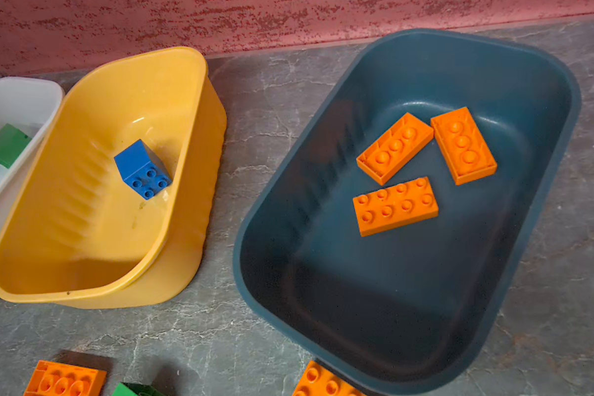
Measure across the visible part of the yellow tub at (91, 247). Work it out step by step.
True size ≈ 16.9 cm
Edge pixels: (34, 161), (213, 197)
Apparent size = √((213 − 34)² + (197 − 161)²) = 183 px
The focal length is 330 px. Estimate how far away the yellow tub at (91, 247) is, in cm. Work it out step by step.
Distance from the camera = focal length × true size ÷ apparent size = 330 × 16.9 ÷ 183 = 30.5 cm
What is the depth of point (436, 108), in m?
0.31
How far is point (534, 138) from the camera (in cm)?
26.3
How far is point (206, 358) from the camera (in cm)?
26.5
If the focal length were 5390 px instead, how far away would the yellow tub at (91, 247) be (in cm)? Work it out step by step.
Distance from the camera = focal length × true size ÷ apparent size = 5390 × 16.9 ÷ 183 = 497.8 cm
